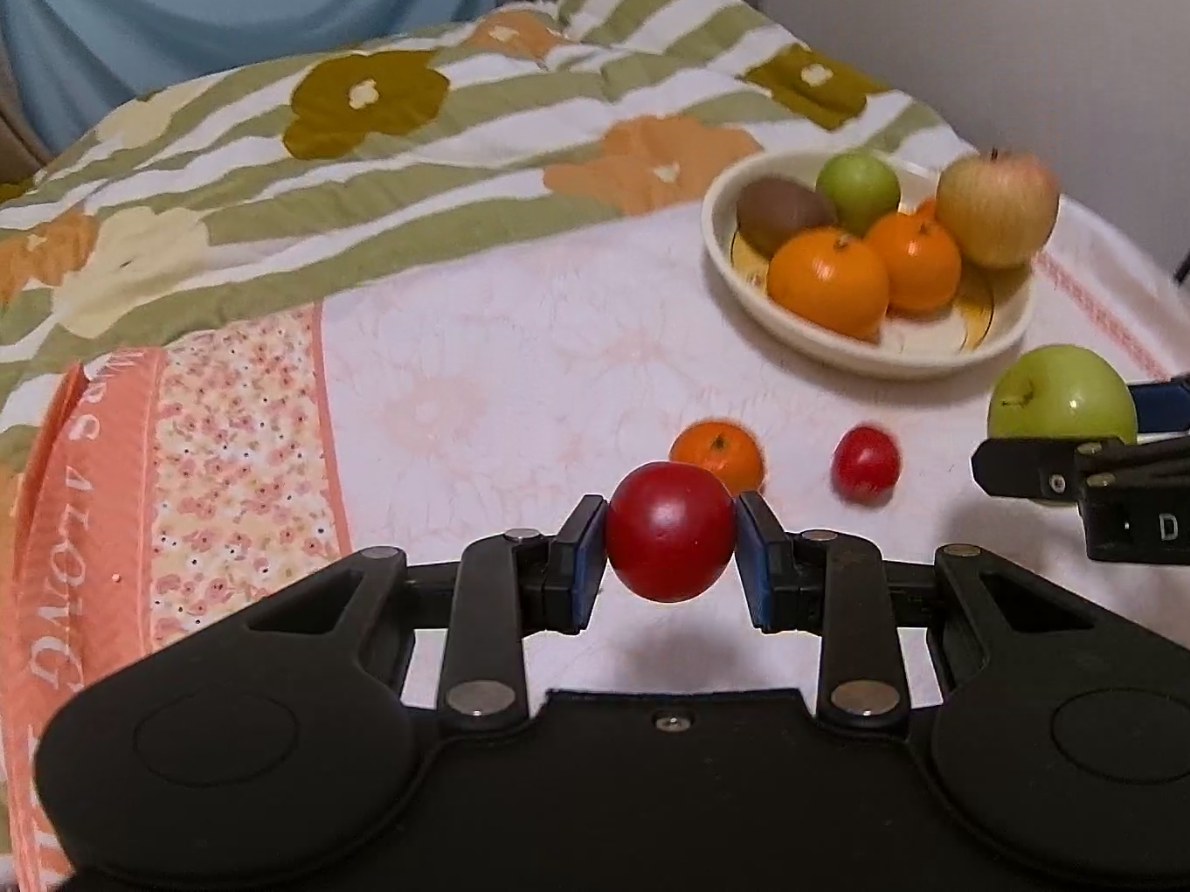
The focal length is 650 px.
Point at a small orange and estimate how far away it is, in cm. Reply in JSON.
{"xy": [716, 444], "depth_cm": 25.3}
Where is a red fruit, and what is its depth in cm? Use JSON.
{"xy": [667, 515], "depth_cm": 13.5}
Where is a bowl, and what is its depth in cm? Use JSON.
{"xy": [988, 318], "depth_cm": 34.7}
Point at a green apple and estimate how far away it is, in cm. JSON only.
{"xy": [861, 183], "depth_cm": 36.5}
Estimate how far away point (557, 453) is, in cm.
28.1
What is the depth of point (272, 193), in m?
0.691
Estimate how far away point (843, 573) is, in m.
0.095
